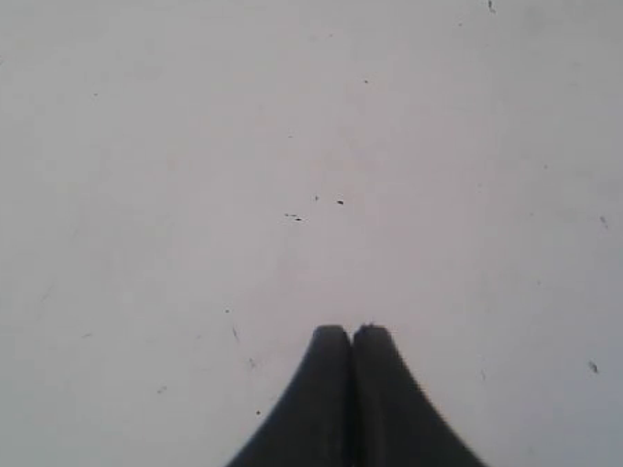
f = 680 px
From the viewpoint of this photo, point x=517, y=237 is 12in away.
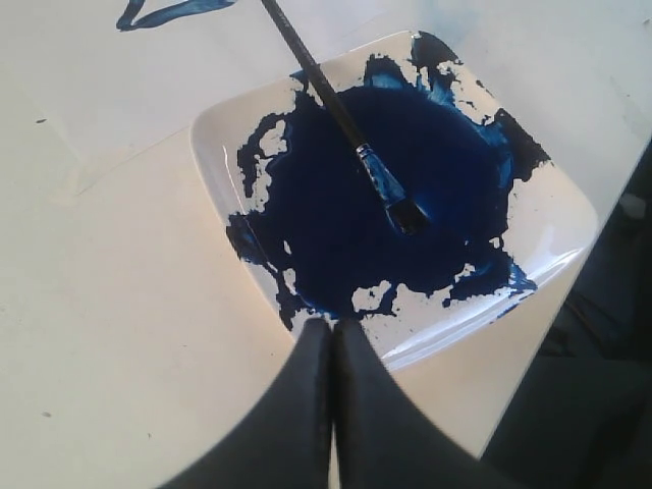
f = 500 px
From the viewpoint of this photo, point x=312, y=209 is 14in away.
